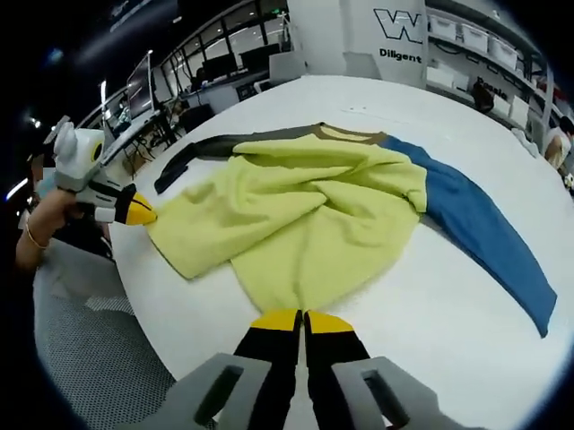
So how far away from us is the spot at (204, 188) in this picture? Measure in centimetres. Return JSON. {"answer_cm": 22.9}
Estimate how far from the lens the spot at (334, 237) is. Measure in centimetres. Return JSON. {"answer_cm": 18.0}
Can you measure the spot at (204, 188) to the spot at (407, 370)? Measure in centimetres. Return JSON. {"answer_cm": 30.0}
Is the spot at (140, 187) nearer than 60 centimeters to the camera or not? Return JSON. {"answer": true}
